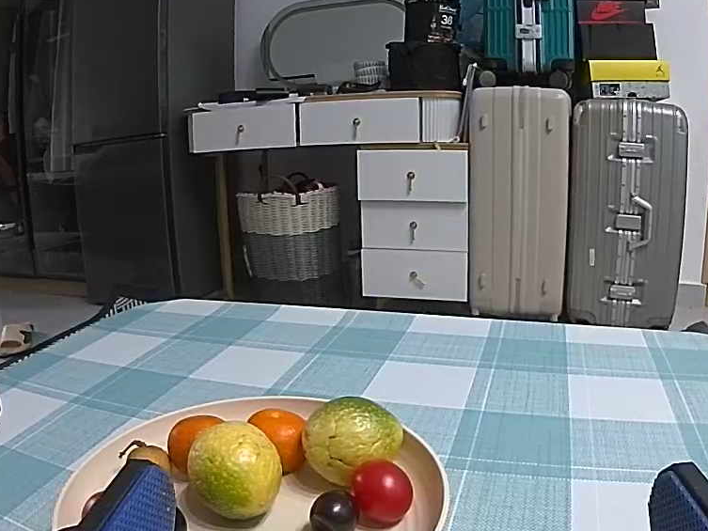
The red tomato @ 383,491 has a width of three centimetres.
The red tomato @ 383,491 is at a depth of twenty-seven centimetres.
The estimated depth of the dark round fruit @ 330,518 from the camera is twenty-five centimetres.
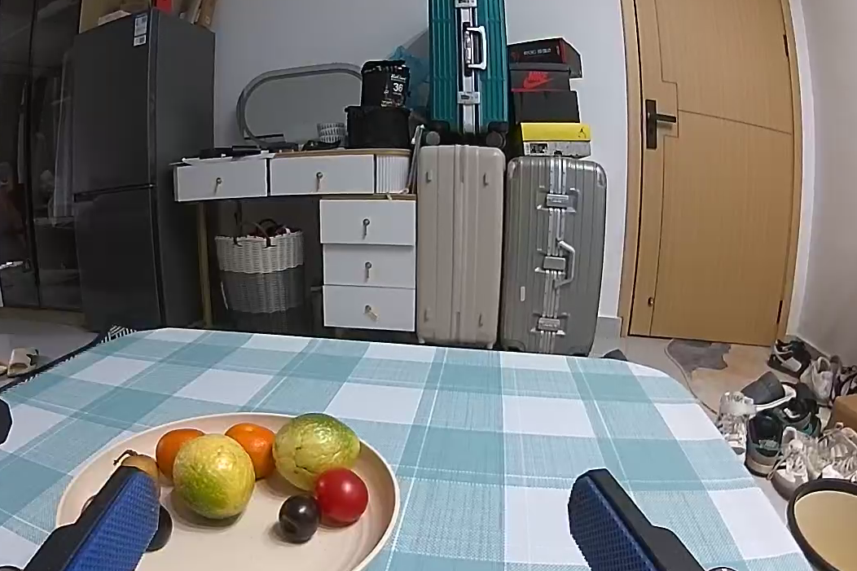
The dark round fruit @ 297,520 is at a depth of twenty-five centimetres.
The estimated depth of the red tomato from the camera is twenty-seven centimetres.
